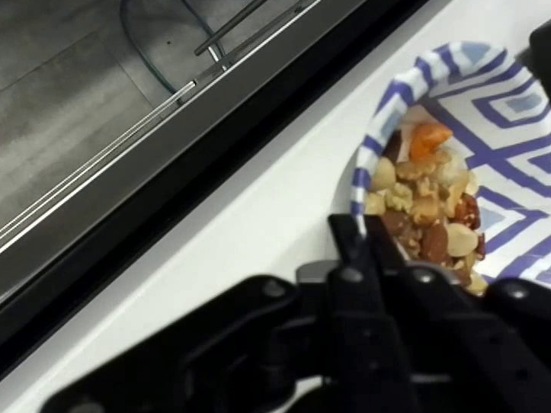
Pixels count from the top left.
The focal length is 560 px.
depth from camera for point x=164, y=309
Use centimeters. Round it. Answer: 22 centimetres
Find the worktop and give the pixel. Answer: x=247, y=231
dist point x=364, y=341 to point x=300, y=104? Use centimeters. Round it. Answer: 22 centimetres
